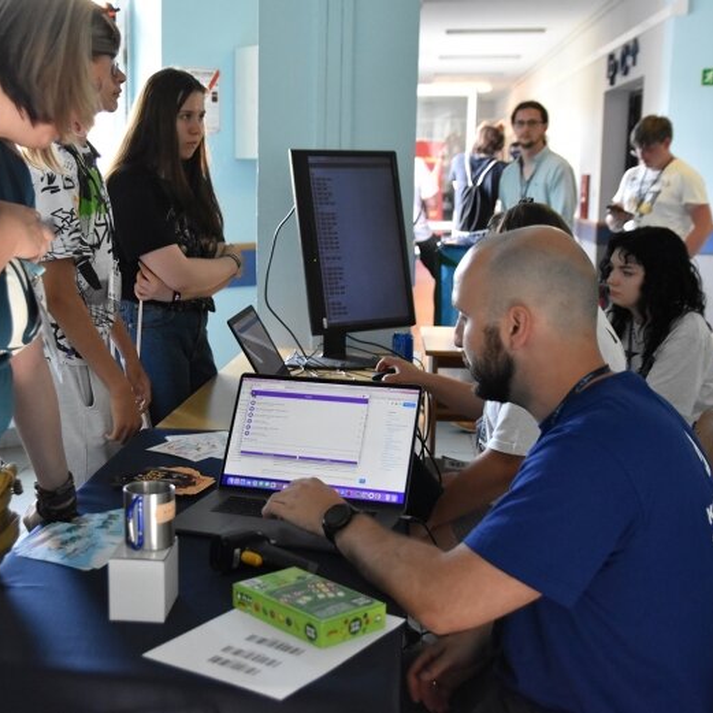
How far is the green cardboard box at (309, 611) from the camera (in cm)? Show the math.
Edges: (241, 580), (372, 633)
True size ~ 16.7 cm
Apparent size = sqrt((372 - 241)**2 + (633 - 580)**2) = 141 px
Focal length ~ 990 px
Distance = focal length * true size / apparent size = 990 * 16.7 / 141 = 117.3 cm
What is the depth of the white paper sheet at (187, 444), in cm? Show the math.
Edges: (146, 449), (226, 443)
True size ~ 16.6 cm
Apparent size = sqrt((226 - 146)**2 + (449 - 443)**2) = 80 px
Distance = focal length * true size / apparent size = 990 * 16.6 / 80 = 205.4 cm
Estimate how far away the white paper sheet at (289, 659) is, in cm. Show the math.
Edges: (144, 656), (402, 619)
True size ~ 29.2 cm
Apparent size = sqrt((402 - 144)**2 + (656 - 619)**2) = 261 px
Distance = focal length * true size / apparent size = 990 * 29.2 / 261 = 110.8 cm
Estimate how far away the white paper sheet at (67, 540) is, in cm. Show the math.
Edges: (12, 551), (124, 534)
True size ~ 16.4 cm
Apparent size = sqrt((124 - 12)**2 + (551 - 534)**2) = 113 px
Distance = focal length * true size / apparent size = 990 * 16.4 / 113 = 143.7 cm
